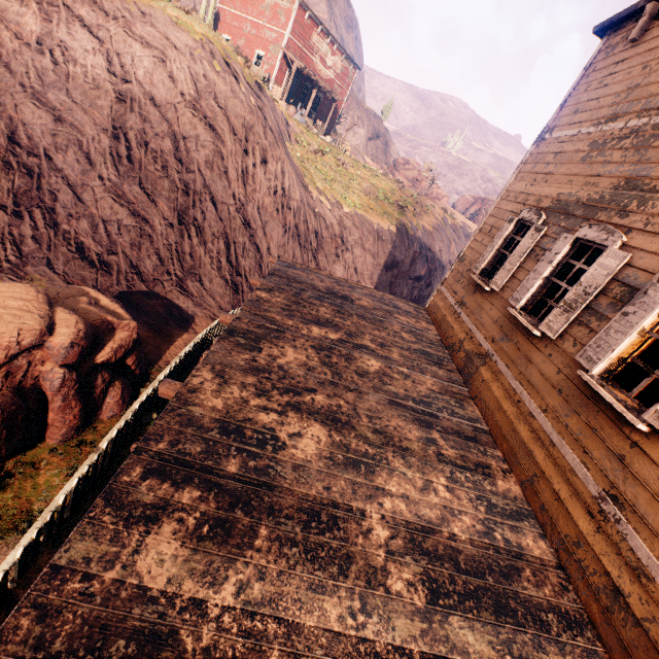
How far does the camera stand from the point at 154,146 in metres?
11.5

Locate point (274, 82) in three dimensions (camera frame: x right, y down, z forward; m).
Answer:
(-4.32, -19.33, 25.83)

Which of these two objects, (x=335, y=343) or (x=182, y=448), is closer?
(x=182, y=448)

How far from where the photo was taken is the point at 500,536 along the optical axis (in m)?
3.47

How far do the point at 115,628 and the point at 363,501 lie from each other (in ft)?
6.85

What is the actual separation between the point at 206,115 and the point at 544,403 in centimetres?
1414

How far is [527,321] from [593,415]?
192cm

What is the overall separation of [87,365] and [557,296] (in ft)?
28.2

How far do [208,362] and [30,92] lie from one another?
1237cm

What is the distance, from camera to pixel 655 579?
2.73 m

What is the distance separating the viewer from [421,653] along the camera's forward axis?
93.7 inches

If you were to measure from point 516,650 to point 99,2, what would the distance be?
19.4 meters

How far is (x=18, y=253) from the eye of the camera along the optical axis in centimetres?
925

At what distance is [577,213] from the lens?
5.41m

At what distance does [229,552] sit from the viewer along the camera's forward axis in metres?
2.52

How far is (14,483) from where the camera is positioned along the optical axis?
545 cm

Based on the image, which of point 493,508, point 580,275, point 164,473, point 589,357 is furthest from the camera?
point 580,275

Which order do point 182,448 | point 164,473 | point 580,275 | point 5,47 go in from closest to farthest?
point 164,473, point 182,448, point 580,275, point 5,47

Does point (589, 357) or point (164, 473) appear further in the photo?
point (589, 357)

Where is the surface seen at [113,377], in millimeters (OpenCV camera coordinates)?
(-4746, 1054, 7250)

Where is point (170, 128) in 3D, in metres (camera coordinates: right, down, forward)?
(-5.70, -7.22, 11.81)

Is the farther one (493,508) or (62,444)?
(62,444)

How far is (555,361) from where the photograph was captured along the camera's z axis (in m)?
4.57
